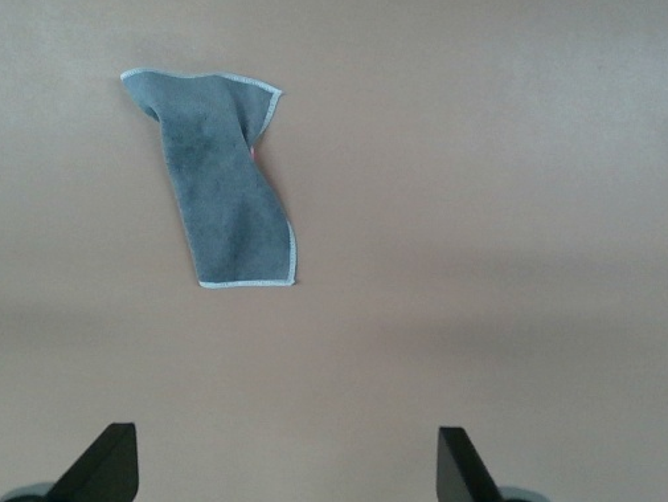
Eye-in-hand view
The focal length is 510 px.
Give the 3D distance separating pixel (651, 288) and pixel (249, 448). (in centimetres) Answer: 51.6 cm
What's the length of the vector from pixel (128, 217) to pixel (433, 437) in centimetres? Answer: 44.0 cm
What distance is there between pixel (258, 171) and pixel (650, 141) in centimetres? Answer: 43.4 cm
